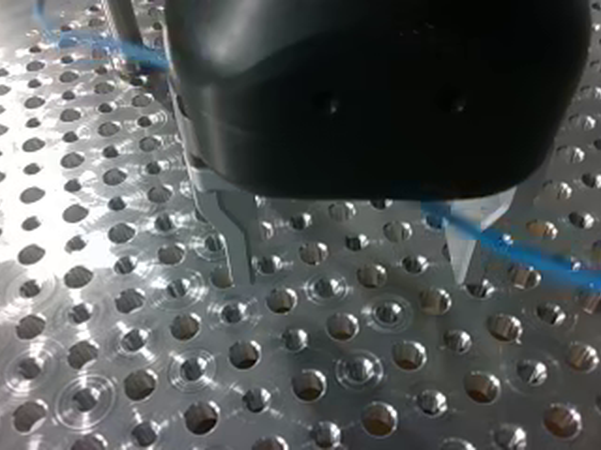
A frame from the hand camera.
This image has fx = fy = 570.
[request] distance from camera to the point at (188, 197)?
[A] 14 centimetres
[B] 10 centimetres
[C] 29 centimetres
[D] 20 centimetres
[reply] [D] 20 centimetres
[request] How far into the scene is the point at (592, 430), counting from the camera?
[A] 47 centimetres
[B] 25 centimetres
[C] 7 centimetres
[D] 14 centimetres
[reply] [D] 14 centimetres
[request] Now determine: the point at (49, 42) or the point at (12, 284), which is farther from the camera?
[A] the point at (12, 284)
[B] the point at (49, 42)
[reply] [B] the point at (49, 42)
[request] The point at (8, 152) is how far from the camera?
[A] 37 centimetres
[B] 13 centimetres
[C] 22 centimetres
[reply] [C] 22 centimetres
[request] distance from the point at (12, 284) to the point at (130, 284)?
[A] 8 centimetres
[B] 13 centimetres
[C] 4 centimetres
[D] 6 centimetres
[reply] [C] 4 centimetres
